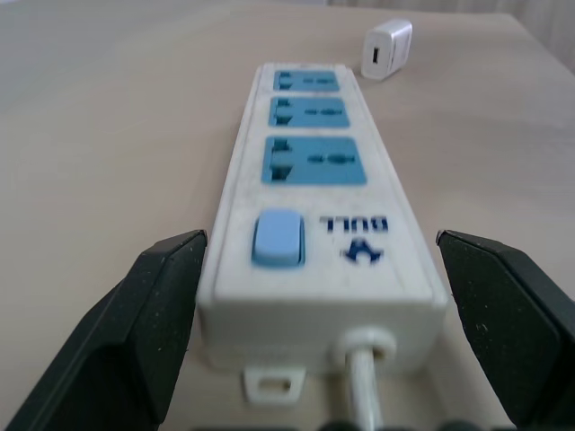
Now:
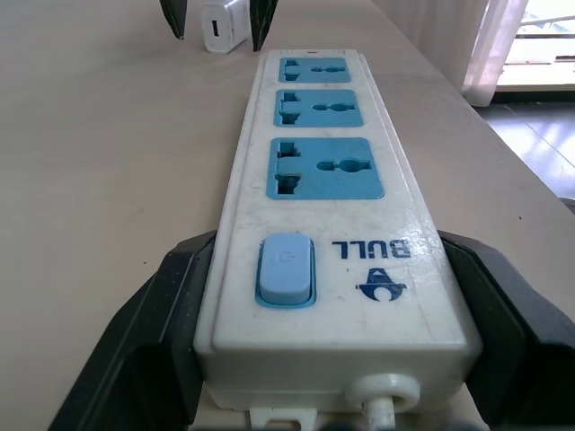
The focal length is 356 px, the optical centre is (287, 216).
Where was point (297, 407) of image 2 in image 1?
moved
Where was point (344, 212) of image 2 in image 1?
moved
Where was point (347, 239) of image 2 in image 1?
moved
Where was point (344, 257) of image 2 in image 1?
moved
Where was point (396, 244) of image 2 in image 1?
moved
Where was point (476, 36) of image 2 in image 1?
out of view
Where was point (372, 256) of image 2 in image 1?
moved
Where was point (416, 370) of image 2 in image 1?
on the gripper
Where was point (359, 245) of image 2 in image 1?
moved
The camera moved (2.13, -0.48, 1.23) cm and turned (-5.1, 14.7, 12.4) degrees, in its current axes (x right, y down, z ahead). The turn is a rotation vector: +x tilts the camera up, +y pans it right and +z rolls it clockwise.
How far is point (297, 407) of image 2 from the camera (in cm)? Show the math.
Same point in image 1: it moved, so can't triangulate
Depth ≈ 8.0 cm
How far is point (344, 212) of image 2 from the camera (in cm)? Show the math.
Same point in image 1: it moved, so can't triangulate
Depth ≈ 9.3 cm
